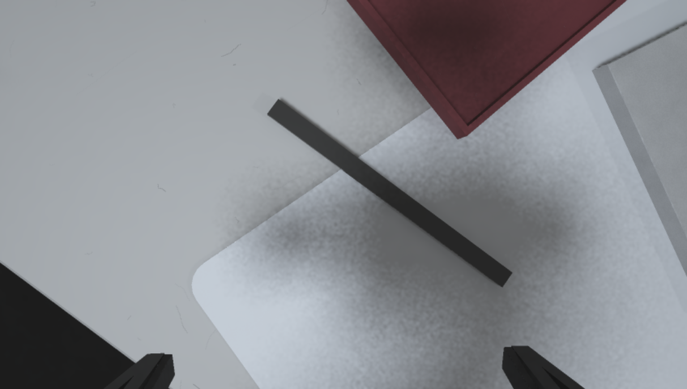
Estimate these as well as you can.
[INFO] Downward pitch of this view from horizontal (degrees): 84
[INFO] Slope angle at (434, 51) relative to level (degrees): 0
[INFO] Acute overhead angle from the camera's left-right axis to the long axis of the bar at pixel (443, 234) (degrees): 36
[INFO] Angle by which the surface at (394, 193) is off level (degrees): 0
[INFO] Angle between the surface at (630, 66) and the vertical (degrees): 90
